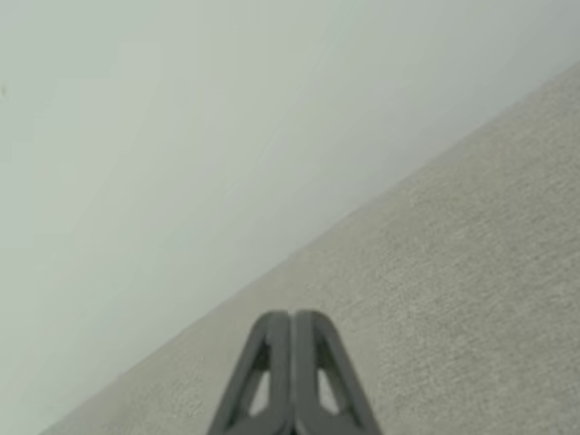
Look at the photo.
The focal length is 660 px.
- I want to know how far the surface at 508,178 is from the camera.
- Close to 376 millimetres.
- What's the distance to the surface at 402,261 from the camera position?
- The surface at 402,261 sits about 386 millimetres away.
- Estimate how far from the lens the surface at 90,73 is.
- The camera is 677 millimetres from the surface at 90,73.
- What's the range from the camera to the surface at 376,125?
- 672 millimetres.
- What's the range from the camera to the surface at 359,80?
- Its depth is about 651 millimetres.
